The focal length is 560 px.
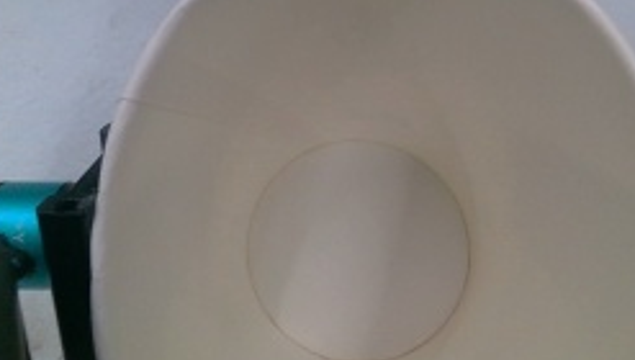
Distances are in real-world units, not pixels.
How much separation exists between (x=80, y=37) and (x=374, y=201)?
9.4 centimetres

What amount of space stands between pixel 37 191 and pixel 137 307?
0.079 feet

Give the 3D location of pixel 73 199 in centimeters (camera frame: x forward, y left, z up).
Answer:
(7.9, 3.5, -0.3)

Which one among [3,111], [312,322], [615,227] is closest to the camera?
[615,227]

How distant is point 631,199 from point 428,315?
5.0cm

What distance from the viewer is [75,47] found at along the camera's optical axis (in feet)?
0.493

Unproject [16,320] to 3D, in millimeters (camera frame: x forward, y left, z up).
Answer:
(58, 31, -15)

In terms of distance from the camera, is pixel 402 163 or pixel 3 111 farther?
pixel 3 111

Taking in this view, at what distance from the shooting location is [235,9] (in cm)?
8.1

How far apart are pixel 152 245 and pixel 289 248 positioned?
0.140ft

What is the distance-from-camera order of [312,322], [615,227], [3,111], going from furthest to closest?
[3,111] → [312,322] → [615,227]

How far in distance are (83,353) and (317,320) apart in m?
0.049

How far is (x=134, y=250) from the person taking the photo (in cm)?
7.8

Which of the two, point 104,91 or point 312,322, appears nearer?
point 312,322

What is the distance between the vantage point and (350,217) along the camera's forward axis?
12.1cm

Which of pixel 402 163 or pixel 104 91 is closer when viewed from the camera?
pixel 402 163

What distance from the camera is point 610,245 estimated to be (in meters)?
0.078

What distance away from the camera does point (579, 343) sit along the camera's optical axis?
0.264ft

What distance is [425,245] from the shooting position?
0.118 metres

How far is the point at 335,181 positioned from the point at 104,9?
8.5 centimetres

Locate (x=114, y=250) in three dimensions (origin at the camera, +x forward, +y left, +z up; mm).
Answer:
(74, 27, -9)

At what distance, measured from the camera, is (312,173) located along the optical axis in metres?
0.122

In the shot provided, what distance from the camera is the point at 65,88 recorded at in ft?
0.486
